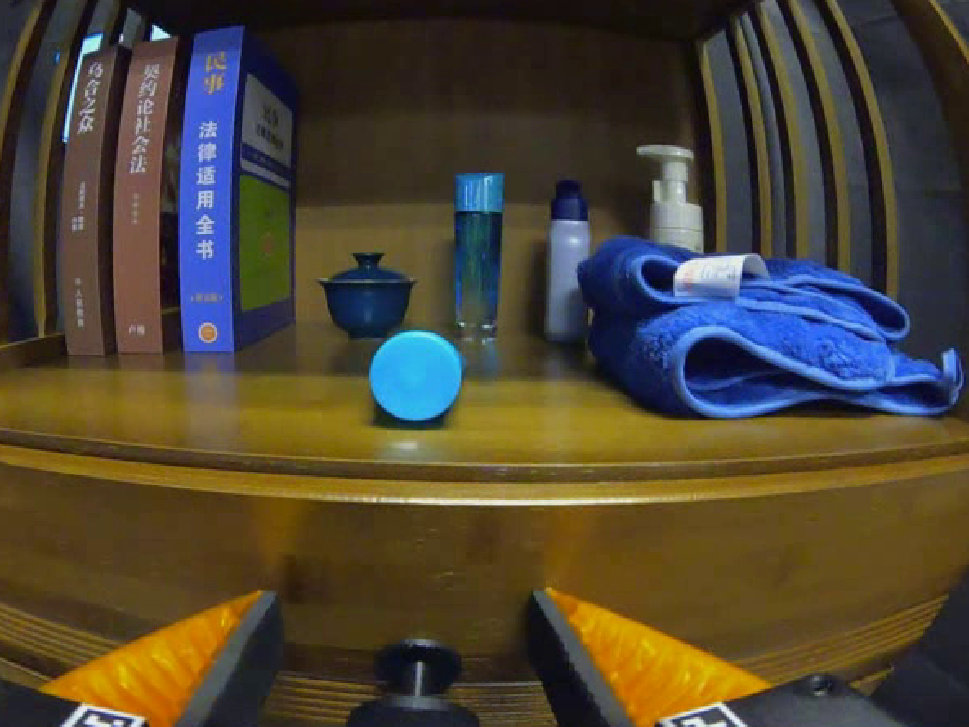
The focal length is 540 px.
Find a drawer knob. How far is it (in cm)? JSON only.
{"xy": [414, 713], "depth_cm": 10.9}
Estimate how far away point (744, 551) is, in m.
0.13
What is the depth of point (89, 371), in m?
0.27
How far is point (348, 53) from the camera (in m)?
0.42
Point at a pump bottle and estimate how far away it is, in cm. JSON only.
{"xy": [674, 203], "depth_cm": 36.0}
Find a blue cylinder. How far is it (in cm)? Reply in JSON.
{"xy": [415, 374], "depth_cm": 18.3}
